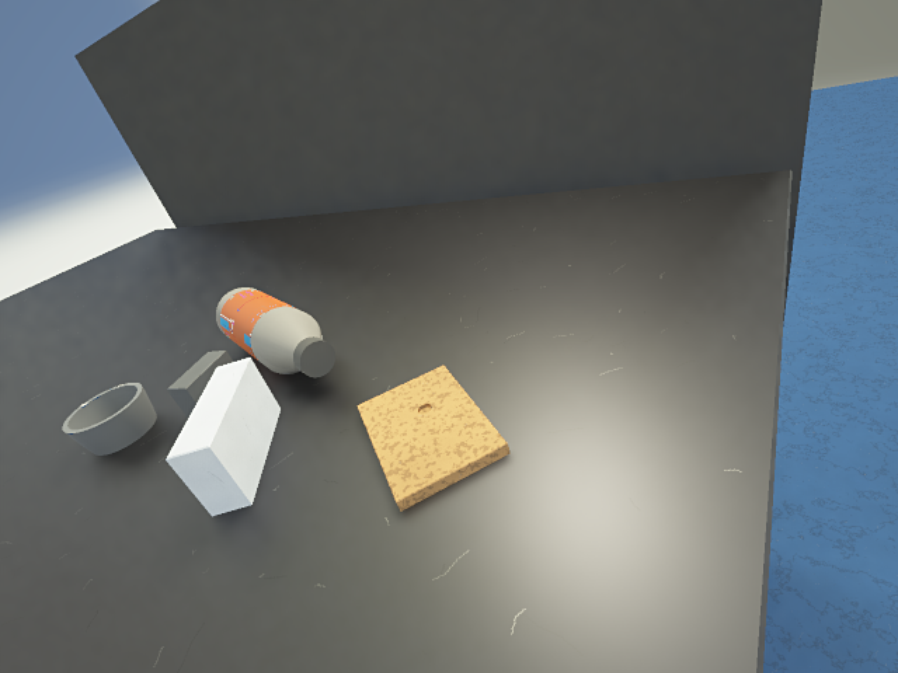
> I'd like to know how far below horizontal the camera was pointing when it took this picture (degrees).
~30 deg
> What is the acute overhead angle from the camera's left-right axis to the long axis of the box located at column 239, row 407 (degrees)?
~83 deg
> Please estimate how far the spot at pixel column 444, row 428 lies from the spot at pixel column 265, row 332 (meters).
~0.18 meters
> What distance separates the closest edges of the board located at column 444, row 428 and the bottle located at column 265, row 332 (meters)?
~0.05 meters
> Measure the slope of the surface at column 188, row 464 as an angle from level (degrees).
~90 deg
